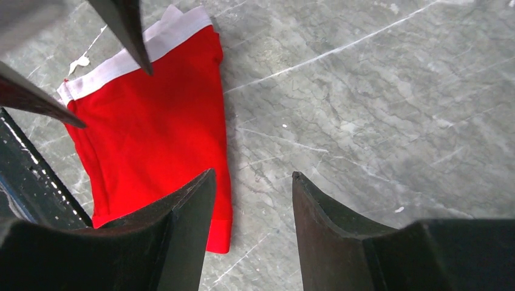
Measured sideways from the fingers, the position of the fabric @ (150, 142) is 0.11 meters left.
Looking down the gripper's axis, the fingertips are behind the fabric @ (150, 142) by 0.10 meters.
